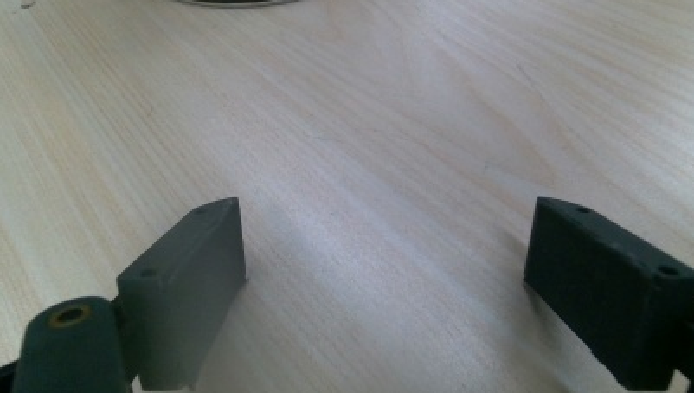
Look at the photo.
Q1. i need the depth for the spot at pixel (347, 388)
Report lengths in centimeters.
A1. 9 cm.

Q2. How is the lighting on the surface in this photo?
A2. The surface is brightly lit, with a pale sheen and soft shadows near the gripper fingers.

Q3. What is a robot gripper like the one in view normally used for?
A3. Grasping and holding objects

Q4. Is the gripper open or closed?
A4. Open

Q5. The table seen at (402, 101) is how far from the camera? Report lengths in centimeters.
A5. 13 cm.

